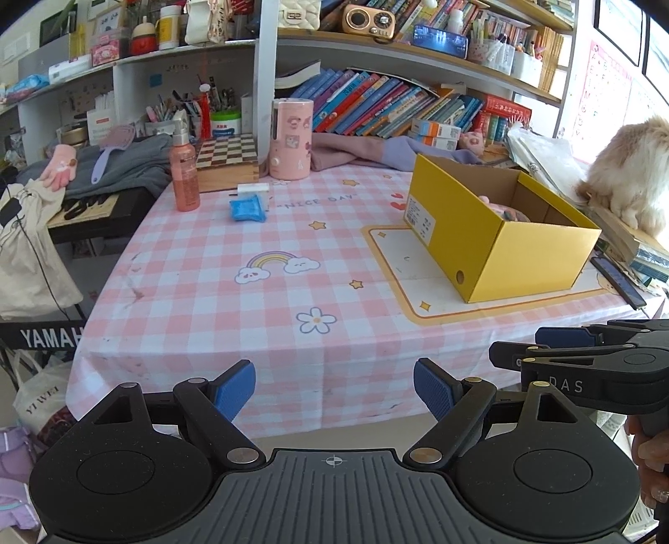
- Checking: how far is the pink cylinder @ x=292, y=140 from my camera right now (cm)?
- 54.1cm
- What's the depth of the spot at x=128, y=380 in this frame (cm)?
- 27.5cm
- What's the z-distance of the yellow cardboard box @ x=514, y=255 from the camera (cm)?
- 31.9cm
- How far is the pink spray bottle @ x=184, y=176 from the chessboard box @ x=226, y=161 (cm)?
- 12.6cm
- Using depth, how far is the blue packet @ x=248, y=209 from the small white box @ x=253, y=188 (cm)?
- 3.8cm
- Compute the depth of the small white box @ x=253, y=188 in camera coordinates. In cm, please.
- 45.5cm
